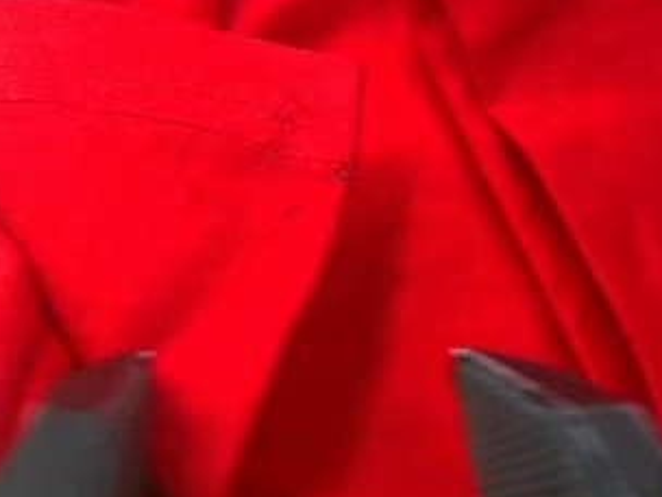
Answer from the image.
distance from the point at x=338, y=118 to the point @ x=146, y=179? Use a full sentence. -> The segment joining the point at x=338, y=118 and the point @ x=146, y=179 has a length of 27 millimetres.
What's the z-distance of the point @ x=146, y=179 from the camera? Use a full sentence. -> The z-distance from the camera to the point @ x=146, y=179 is 107 millimetres.
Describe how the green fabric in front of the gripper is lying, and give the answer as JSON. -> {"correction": "the fabric is red, not green", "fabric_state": "loosely layered with folds and creases"}
nearer the camera? the point at x=260, y=134 or the point at x=623, y=487
Use a full sentence. -> In the comparison between the point at x=260, y=134 and the point at x=623, y=487, the closer to the camera is the point at x=623, y=487.
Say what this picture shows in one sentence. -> A close-up of bright red fabric with folds and a hemmed edge, seen between two dark gripper fingertips.
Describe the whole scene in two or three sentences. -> Red cloth fills the view, with a stitched flap on the left casting a shadow over the layer beneath it. Creases run diagonally down the right side. Two dark gripper fingers reach in from the bottom corners, spread apart.
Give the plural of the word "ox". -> Oxen
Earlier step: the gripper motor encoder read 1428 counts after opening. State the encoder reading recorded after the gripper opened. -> The encoder read 1428 counts.
